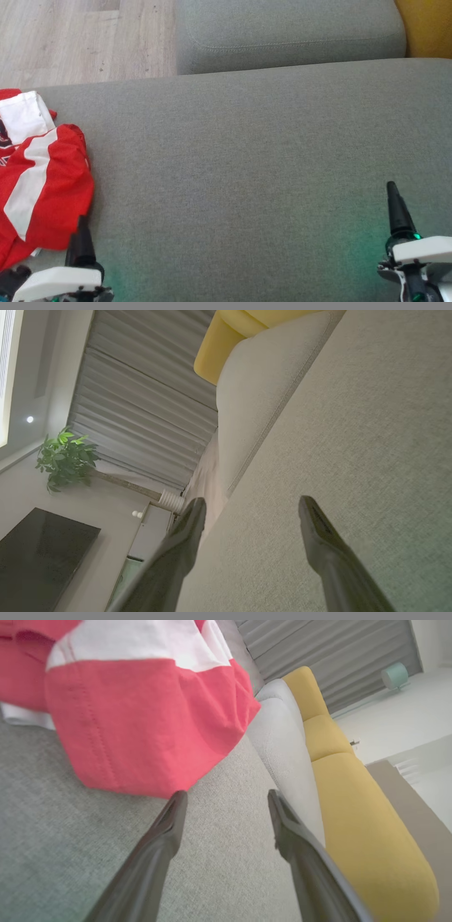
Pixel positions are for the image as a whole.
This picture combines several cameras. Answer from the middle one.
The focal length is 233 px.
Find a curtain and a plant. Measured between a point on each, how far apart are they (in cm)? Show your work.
Curtain: at (144, 405), depth: about 354.2 cm
Plant: at (64, 457), depth: about 294.4 cm
Gap across the image: about 116.2 cm
Depth gap = 354.2 - 294.4 = 59.8 cm
Distance = sqrt(gap across the image^2 + depth gap^2) = sqrt(116.2^2 + 59.8^2) = 130.7 cm
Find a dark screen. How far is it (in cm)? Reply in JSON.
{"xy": [22, 566], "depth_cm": 200.9}
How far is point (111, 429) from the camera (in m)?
3.631
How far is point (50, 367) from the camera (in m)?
3.016
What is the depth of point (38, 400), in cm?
307.3
